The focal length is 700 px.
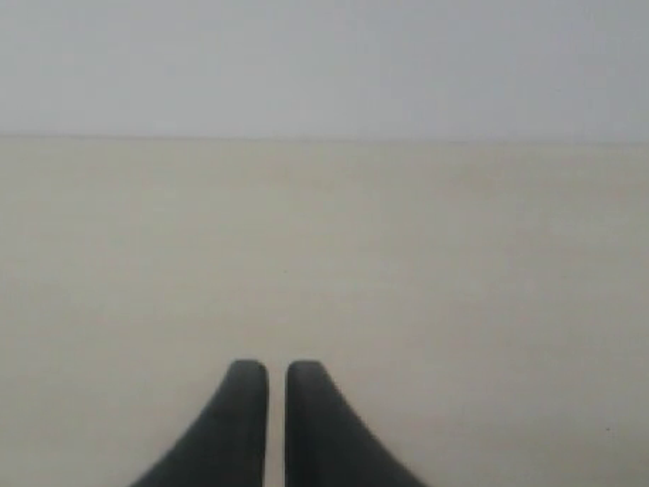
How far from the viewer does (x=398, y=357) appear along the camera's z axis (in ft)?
1.376

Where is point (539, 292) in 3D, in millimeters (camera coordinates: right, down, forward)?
(143, 33, 477)

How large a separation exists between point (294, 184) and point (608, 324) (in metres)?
0.287

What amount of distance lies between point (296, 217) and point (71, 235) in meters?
0.181

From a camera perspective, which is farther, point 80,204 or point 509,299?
point 80,204

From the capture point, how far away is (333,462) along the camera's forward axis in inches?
3.24

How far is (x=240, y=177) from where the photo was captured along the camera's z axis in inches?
24.92

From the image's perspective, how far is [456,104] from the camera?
67.6cm

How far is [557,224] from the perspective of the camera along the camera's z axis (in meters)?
0.555

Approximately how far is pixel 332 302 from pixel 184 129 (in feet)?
1.046

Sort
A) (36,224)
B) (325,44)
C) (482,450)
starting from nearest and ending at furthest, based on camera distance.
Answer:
(482,450) → (36,224) → (325,44)

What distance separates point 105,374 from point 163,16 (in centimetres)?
37.0

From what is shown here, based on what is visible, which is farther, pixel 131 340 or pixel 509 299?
pixel 509 299

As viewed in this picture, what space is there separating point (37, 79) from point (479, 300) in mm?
485

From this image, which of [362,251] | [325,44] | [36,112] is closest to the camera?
[362,251]

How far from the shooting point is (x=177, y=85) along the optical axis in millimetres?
677

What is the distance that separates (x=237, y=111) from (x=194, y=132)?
0.051m

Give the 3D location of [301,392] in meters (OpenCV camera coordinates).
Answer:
(-0.003, 0.022, 0.103)

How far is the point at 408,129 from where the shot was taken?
2.269 feet

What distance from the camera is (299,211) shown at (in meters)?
0.577

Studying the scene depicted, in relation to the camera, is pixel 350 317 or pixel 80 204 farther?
pixel 80 204

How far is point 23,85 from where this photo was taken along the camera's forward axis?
2.251ft

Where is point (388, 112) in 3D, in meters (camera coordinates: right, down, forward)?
(0.062, -0.127, 0.684)
